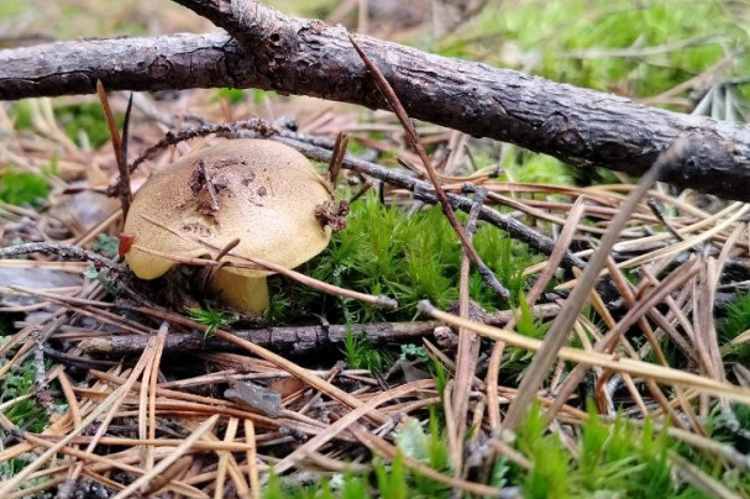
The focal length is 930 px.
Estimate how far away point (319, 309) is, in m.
0.228
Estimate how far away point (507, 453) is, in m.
0.167
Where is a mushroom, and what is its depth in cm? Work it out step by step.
Pixel: (234, 213)
Endpoints: (125, 231), (339, 206)
Size in pixels = sqrt((339 - 125)^2 + (231 - 206)^2) = 215 px
Physical size ≈ 5.0 cm
Depth = focal length * physical size / size in pixels = 930 * 5.0 / 215 = 21.6 cm
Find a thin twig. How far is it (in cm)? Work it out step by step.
Pixel: (429, 172)
Endpoints: (347, 31), (503, 300)
Size in pixels = sqrt((503 - 347)^2 + (300 - 31)^2) = 311 px
Physical size ≈ 7.1 cm
Depth = focal length * physical size / size in pixels = 930 * 7.1 / 311 = 21.2 cm
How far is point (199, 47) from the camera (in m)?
0.219
